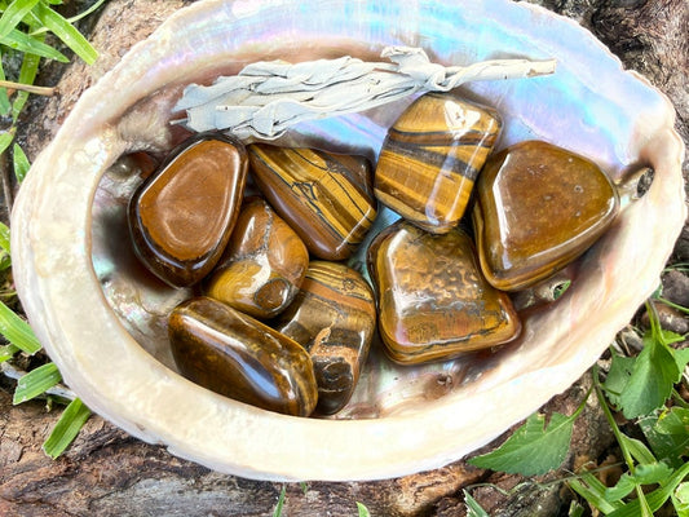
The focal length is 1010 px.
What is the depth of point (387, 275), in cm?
21.5
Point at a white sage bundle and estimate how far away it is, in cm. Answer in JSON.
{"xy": [330, 88], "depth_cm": 21.0}
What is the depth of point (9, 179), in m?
0.250
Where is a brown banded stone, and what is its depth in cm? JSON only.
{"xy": [189, 208], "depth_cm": 20.4}
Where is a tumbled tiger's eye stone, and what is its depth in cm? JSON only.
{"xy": [434, 296], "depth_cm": 21.2}
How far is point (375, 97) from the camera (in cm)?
21.2
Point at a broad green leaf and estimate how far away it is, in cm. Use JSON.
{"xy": [531, 446], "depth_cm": 22.2}
